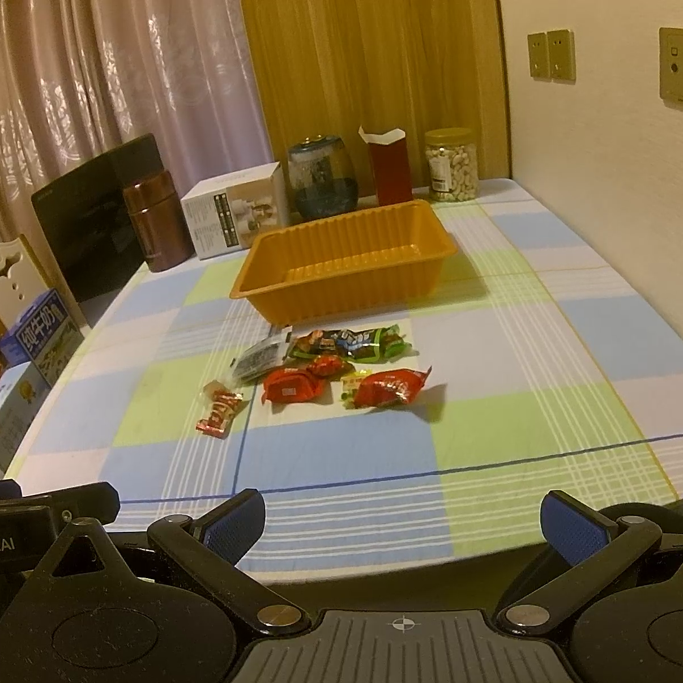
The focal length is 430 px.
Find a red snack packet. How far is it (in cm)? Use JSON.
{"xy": [389, 387], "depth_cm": 35.8}
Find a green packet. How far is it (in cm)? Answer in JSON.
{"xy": [380, 344], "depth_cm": 42.7}
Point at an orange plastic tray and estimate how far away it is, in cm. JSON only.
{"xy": [298, 264], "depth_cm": 63.3}
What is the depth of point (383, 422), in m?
0.373
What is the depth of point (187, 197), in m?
0.656
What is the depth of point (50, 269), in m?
0.857
